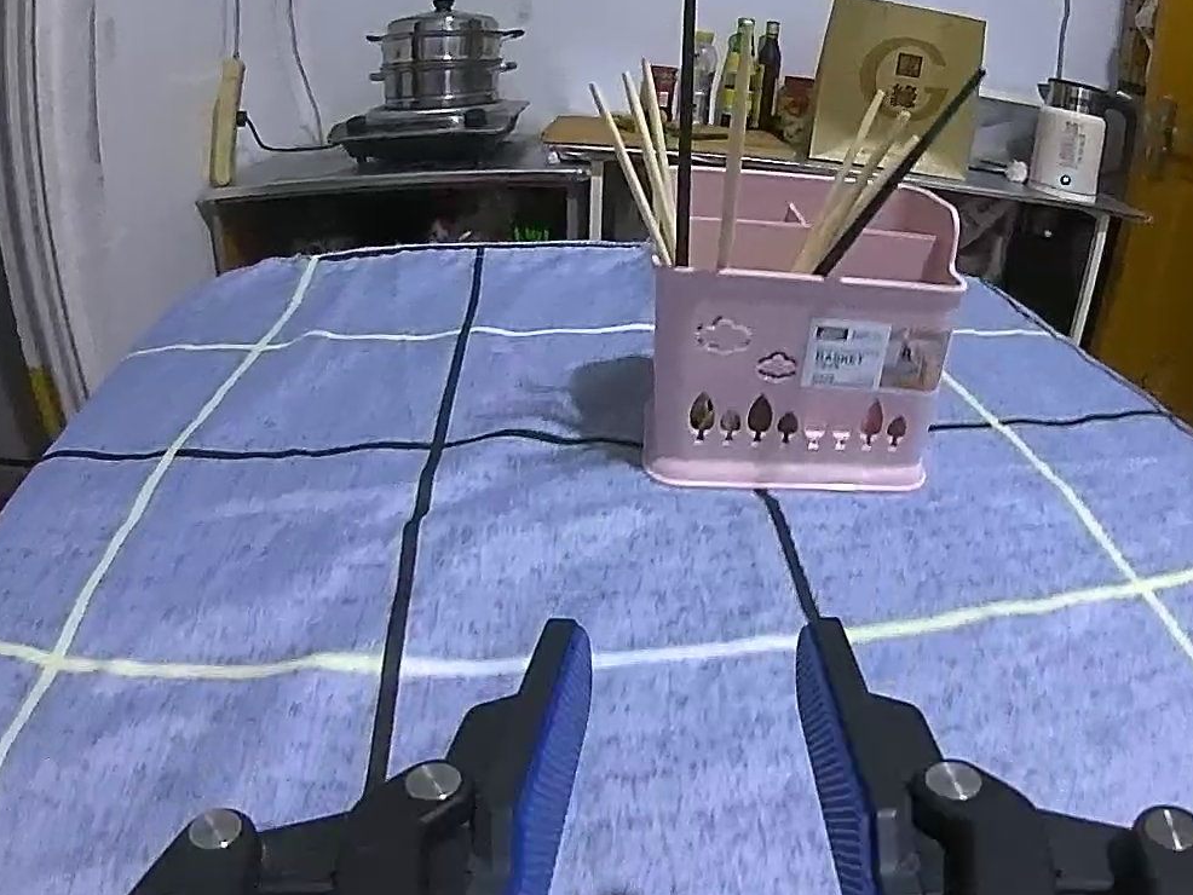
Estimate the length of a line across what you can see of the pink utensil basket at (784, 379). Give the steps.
Physical span: about 13.9 cm
Opposite edges: (655, 323), (950, 341)
Span in the image = sqrt((950 - 655)^2 + (341 - 323)^2) = 296 px
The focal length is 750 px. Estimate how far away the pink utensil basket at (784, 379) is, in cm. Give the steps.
Distance = focal length * physical span / span in the image = 750 * 13.9 / 296 = 35.2 cm
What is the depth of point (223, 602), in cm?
25.7
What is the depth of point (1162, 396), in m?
1.591
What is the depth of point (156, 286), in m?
0.994
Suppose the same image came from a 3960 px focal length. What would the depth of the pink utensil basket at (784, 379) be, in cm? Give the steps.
Distance = focal length * physical span / span in the image = 3960 * 13.9 / 296 = 186.0 cm
